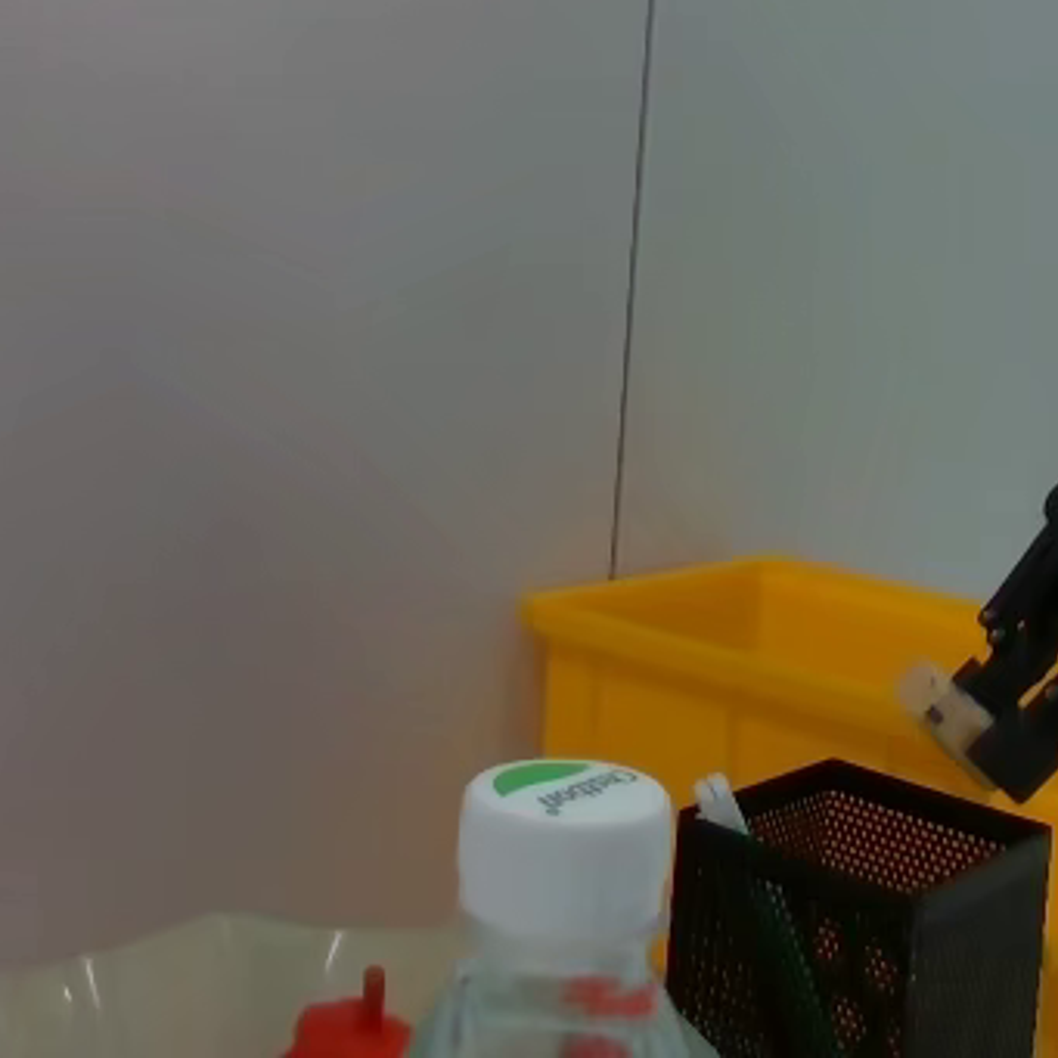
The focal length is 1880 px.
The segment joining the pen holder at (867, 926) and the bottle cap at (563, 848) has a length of 19.3 centimetres.
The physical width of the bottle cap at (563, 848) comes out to 3.1 centimetres.
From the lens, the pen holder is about 44.5 centimetres away.
